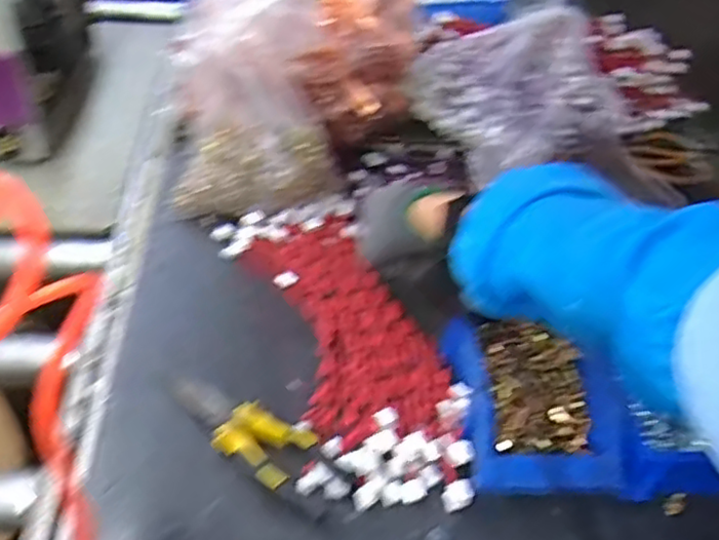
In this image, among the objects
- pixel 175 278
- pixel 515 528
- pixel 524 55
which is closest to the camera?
pixel 515 528

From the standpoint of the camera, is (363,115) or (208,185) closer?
(208,185)

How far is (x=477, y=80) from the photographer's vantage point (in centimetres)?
91.4

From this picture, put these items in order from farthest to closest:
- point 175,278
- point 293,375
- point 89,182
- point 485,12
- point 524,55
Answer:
point 485,12 → point 524,55 → point 89,182 → point 175,278 → point 293,375

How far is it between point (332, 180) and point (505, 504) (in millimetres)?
429

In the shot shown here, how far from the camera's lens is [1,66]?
29.39 inches

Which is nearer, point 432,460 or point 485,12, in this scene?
point 432,460

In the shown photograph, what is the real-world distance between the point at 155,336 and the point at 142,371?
1.60 inches

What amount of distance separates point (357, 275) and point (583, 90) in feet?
1.510

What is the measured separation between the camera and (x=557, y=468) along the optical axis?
531mm

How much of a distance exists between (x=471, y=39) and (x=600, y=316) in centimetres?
71.5

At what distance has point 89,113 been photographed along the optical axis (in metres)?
0.968

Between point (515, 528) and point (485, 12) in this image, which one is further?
point (485, 12)

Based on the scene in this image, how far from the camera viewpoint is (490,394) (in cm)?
54.6

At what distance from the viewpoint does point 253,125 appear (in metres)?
0.739

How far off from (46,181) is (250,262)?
12.56 inches

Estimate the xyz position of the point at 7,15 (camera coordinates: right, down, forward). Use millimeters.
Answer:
(-386, -278, 708)

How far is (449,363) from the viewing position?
0.611 m

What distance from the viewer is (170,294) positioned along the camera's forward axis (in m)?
0.671

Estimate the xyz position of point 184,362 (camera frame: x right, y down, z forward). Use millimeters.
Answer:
(-162, 86, 617)

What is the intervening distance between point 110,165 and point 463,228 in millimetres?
549

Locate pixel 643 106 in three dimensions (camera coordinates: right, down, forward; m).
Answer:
(0.407, -0.235, 0.977)

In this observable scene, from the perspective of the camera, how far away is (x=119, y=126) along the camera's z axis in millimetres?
932
